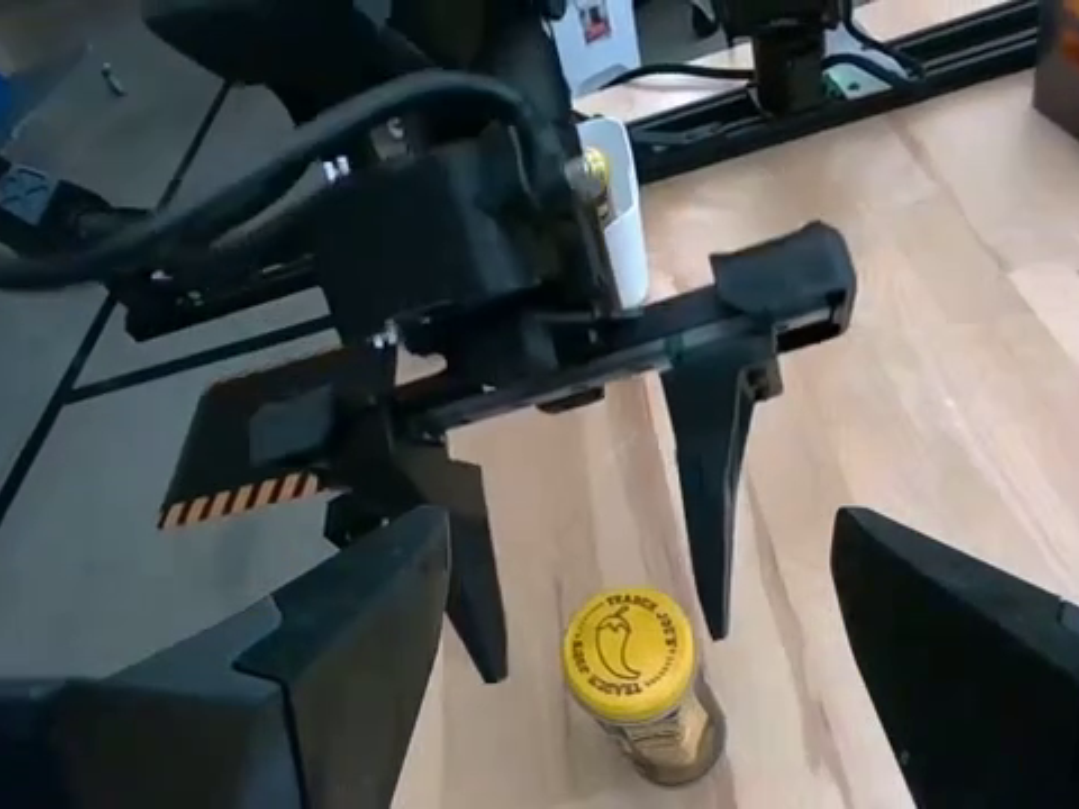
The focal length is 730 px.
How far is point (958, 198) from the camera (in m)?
0.507
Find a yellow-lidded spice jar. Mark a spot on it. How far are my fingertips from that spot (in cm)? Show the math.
Where the fingertips would meet: pixel (640, 531), depth ≈ 10.9 cm
Yellow-lidded spice jar: pixel (630, 655), depth ≈ 25.7 cm
Forward = object depth - fingertip depth = 25.7 - 10.9 = 14.8 cm
Right of the fingertips ≈ 1.1 cm
Down from the fingertips ≈ 6.9 cm
Distance = √(forward² + right² + down²) = √(14.8² + 1.1² + 6.9²) = 16.4 cm
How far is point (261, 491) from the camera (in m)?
1.667
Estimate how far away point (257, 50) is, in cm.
16.7
